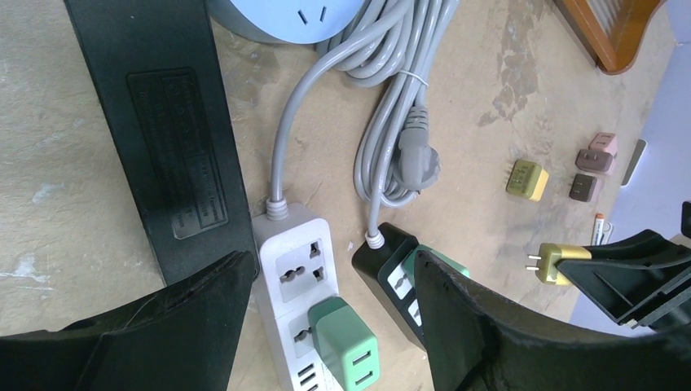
gripper approach distance the yellow plug near [552, 252] (centimeters) = 12.9
lateral correction for the yellow plug near [552, 252] = right
